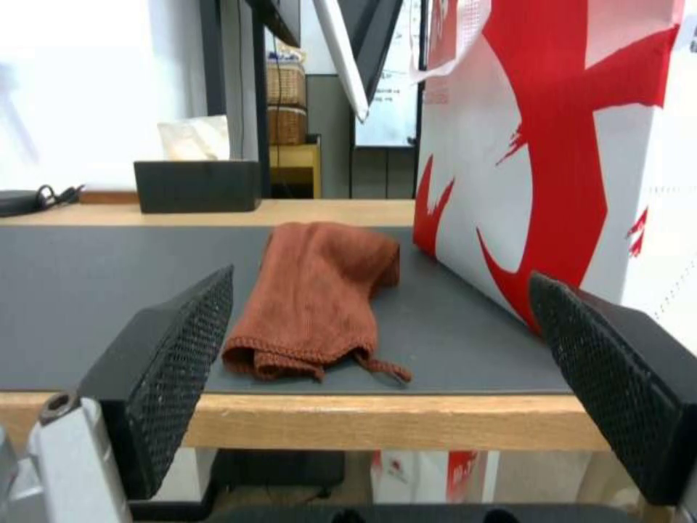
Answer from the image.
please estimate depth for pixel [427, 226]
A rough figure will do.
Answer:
Depth: 0.44 m.
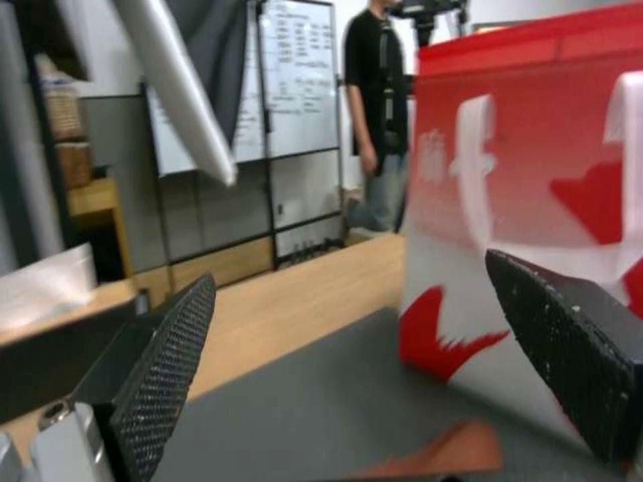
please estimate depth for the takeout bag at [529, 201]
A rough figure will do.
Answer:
Depth: 0.31 m.
